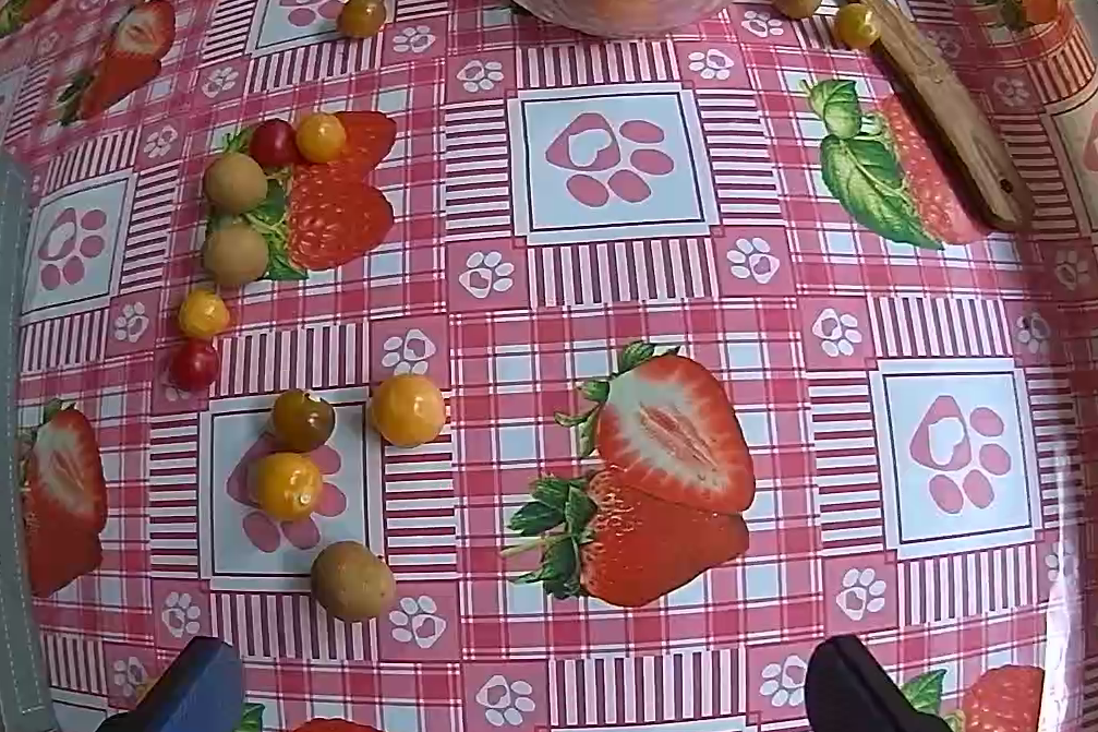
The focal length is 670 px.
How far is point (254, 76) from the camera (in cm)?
26.5
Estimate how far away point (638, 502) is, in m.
0.224
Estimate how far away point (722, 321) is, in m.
0.229
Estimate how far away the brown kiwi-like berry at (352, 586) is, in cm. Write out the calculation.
True span ≈ 2.7 cm
Edges: (346, 540), (358, 622)
Span in pixels = sqrt((358 - 346)^2 + (622 - 540)^2) = 83 px
Distance from the camera = focal length * true span / span in pixels = 670 * 2.7 / 83 = 21.8 cm
